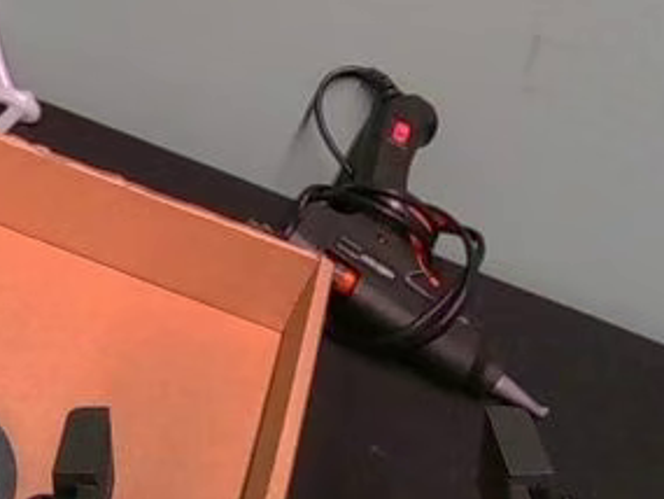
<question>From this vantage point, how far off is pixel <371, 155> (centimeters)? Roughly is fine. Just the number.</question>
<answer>39</answer>
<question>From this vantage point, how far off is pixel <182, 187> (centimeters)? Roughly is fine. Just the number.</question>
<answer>42</answer>
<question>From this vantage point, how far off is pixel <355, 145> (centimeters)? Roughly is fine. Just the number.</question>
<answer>42</answer>
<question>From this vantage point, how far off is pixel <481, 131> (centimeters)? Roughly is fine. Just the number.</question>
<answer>42</answer>
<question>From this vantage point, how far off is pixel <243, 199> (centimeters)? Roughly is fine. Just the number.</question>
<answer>43</answer>
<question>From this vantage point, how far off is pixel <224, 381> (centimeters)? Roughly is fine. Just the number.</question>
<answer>33</answer>
